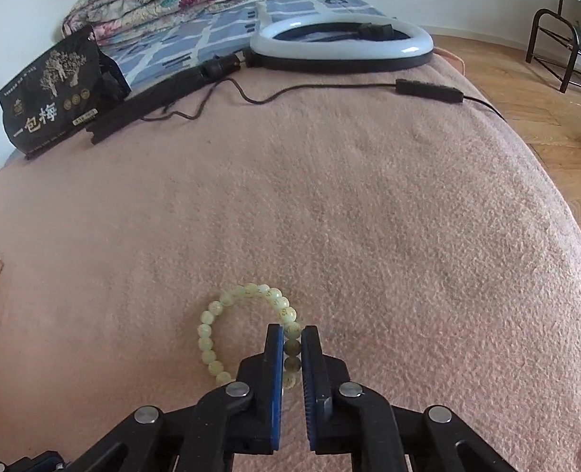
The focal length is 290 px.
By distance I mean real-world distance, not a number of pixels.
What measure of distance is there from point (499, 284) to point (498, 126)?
0.561 feet

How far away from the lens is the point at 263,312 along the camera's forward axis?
0.149 meters

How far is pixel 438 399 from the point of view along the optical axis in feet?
0.358

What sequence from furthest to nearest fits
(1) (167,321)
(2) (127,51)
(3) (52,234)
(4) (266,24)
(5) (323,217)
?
(2) (127,51), (4) (266,24), (3) (52,234), (5) (323,217), (1) (167,321)

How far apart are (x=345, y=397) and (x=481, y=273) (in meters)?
0.116

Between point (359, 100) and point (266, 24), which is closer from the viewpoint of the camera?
point (359, 100)

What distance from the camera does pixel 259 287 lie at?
154 millimetres

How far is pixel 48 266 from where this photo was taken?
0.200 metres

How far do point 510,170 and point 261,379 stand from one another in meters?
0.227

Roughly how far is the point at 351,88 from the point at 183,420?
0.971ft

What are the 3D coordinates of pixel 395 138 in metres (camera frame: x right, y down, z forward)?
(0.082, -0.077, 0.210)

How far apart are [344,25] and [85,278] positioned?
50.6 cm

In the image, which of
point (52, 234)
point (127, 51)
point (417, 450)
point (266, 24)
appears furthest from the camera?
point (127, 51)

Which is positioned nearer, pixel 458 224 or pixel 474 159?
pixel 458 224

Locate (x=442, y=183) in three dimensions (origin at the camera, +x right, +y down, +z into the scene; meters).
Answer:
(0.103, -0.037, 0.178)

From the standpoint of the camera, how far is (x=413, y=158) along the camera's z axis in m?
0.195

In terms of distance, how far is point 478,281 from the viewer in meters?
0.137

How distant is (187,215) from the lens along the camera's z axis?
0.198 metres

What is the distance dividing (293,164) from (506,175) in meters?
0.165

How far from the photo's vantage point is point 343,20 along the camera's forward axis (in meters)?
0.397

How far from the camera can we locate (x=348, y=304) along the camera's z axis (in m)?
0.144

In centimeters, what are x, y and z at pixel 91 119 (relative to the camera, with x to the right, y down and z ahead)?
(-29.7, -18.2, 34.0)

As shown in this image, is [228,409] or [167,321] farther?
[167,321]
